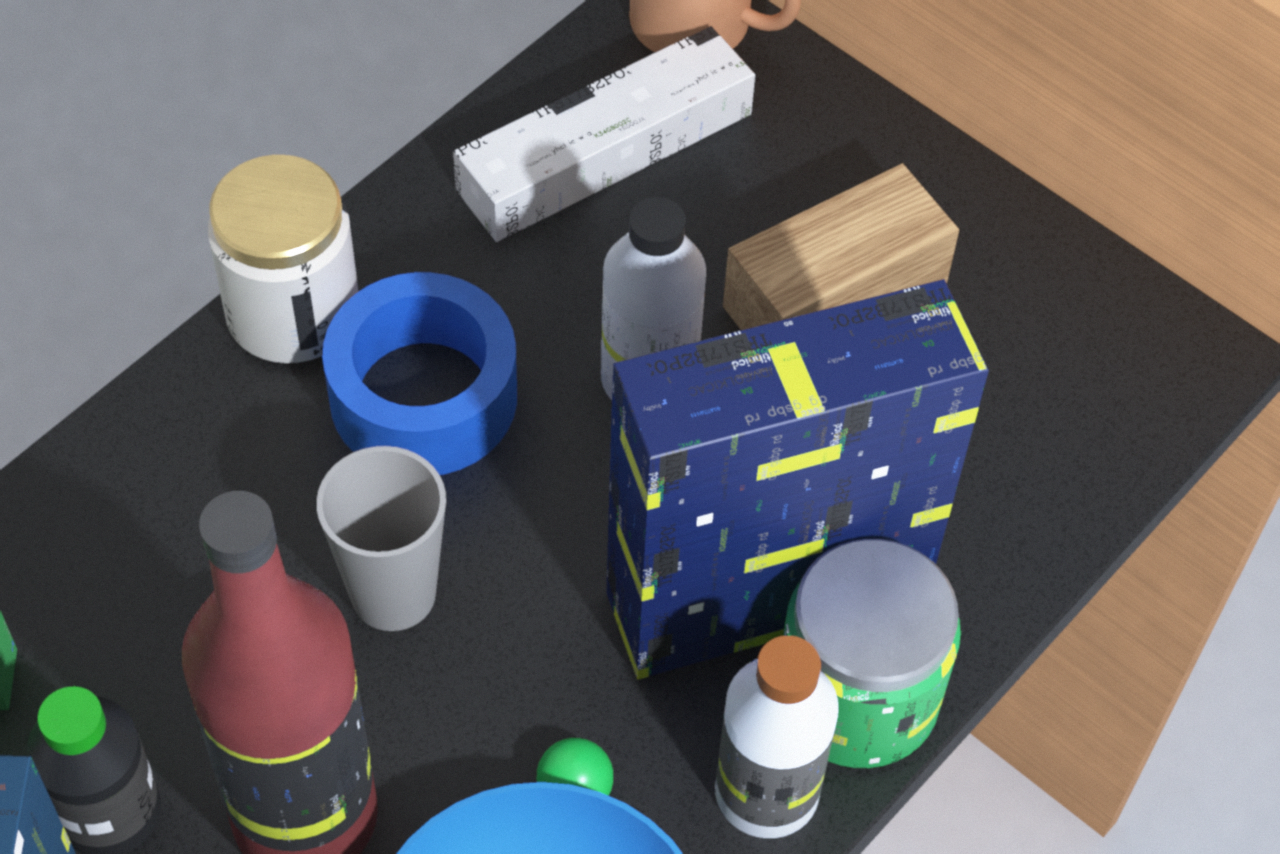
In camera coordinates, the ball near <576, 765> has a depth of 120 cm.
In camera coordinates, the block near <841, 252> has a depth of 136 cm.
In camera coordinates, the surface at <459, 465> has a depth of 133 cm.
In camera coordinates, the box near <779, 464> has a depth of 112 cm.
In camera coordinates, the surface at <333, 274> has a depth of 132 cm.
